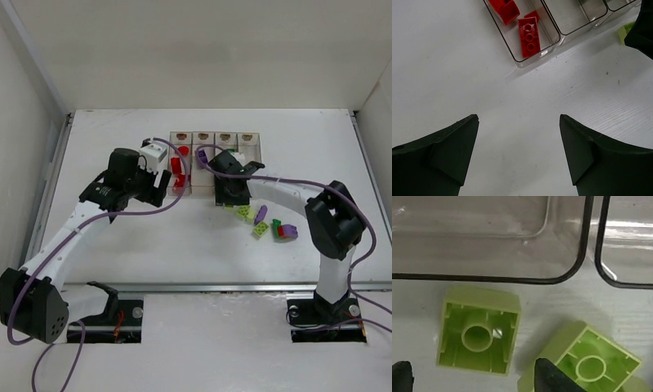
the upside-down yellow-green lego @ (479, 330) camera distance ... 0.16 m.
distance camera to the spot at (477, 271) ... 0.17 m.
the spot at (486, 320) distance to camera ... 0.15 m.
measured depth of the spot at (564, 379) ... 0.12 m.
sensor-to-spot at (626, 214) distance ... 0.16 m.
